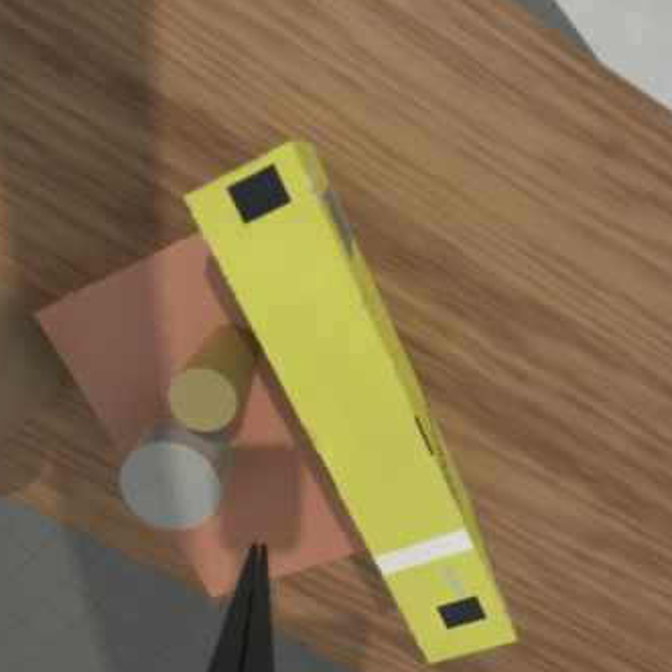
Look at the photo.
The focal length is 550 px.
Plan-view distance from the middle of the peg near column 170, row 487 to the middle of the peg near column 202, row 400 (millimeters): 58 mm
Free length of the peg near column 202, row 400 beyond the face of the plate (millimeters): 50 mm
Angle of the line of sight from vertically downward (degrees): 19°
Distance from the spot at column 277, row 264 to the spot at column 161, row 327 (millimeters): 89 mm
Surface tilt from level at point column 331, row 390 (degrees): 0°
